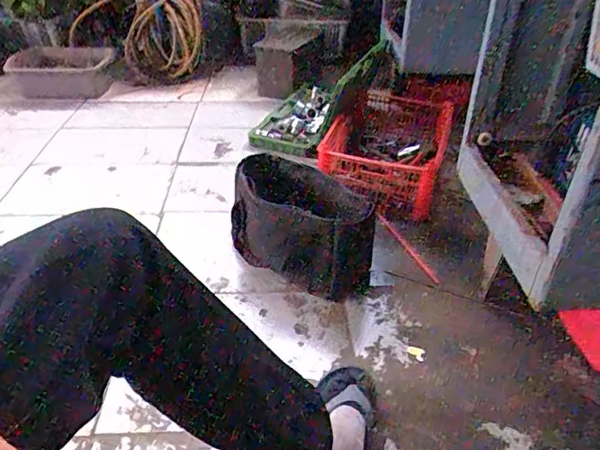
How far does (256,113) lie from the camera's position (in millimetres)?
1589

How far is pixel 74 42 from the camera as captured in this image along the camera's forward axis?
1.878m

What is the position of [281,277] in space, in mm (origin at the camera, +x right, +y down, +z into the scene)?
(-39, 109, 1015)

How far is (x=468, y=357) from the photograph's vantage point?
844 millimetres

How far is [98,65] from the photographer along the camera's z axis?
175.3 cm

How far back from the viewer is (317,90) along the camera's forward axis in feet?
5.582

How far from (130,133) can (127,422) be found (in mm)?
1034

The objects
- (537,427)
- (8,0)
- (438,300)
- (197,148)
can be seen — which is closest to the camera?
(537,427)

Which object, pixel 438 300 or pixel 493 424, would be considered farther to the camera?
pixel 438 300

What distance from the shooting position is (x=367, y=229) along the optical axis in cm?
98.8

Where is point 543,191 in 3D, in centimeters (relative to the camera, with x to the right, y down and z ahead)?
(42.4, -5.8, 85.9)

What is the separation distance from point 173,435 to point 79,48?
5.205 ft

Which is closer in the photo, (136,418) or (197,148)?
(136,418)

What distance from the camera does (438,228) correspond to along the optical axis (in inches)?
42.67

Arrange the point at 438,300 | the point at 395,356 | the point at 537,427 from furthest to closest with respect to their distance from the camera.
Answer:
the point at 438,300 > the point at 395,356 > the point at 537,427

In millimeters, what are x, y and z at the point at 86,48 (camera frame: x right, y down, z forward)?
(-784, -648, 1811)

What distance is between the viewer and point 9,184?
4.263 ft

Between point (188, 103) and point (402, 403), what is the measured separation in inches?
51.44

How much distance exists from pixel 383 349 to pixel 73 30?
66.99 inches

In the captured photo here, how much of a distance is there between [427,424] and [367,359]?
0.143 m

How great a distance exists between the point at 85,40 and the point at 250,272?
1.394 m

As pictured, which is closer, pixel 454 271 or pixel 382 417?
pixel 382 417

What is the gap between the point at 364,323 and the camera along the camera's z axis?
3.000 ft
